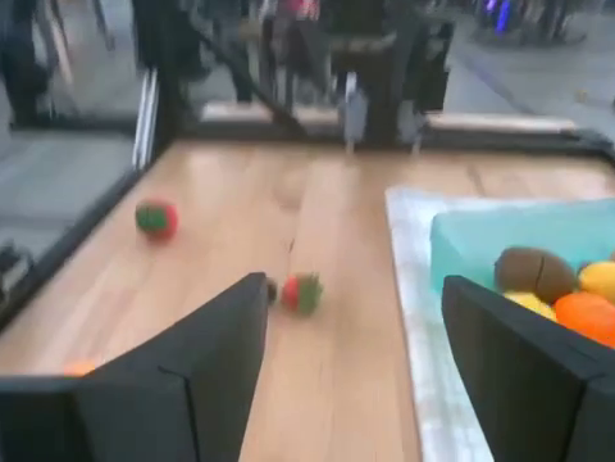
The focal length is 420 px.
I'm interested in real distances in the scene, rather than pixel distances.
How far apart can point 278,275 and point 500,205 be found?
31.3cm

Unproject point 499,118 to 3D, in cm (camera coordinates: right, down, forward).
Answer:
(36.6, -21.4, 77.2)

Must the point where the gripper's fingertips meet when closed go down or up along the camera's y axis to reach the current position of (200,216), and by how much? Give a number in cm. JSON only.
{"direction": "up", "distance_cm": 3.6}

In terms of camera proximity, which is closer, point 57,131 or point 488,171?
point 488,171

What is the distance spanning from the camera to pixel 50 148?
271.9 cm

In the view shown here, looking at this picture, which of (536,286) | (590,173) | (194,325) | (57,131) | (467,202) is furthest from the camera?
(57,131)

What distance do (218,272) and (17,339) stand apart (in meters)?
0.175

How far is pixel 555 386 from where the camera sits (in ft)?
0.210

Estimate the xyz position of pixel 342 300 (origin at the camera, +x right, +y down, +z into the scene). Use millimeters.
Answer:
(33, 65, 387)

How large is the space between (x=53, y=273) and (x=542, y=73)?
479.6cm

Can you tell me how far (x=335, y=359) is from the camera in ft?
1.085

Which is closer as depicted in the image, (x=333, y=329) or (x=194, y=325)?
(x=194, y=325)

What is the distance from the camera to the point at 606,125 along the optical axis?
2967 mm

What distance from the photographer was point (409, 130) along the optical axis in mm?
676

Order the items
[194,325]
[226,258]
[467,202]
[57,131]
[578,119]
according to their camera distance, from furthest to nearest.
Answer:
[578,119] → [57,131] → [467,202] → [226,258] → [194,325]

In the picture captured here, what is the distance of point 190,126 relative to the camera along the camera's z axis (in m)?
0.714

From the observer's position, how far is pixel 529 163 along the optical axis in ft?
2.108

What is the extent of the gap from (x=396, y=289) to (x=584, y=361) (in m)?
0.344

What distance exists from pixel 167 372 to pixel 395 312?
0.335 metres

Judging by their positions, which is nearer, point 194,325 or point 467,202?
point 194,325

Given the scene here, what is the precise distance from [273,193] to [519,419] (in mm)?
500

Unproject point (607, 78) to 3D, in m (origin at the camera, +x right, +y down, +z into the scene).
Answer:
(2.936, -1.483, 3.889)

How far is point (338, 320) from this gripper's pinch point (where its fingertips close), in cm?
26.5

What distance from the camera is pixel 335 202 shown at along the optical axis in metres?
0.539

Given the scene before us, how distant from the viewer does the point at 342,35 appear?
403 millimetres

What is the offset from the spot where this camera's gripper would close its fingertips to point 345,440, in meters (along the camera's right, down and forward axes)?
(0.012, 0.122, 0.166)

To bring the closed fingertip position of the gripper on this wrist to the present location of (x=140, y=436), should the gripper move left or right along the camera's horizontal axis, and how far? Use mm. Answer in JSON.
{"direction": "left", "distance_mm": 32}
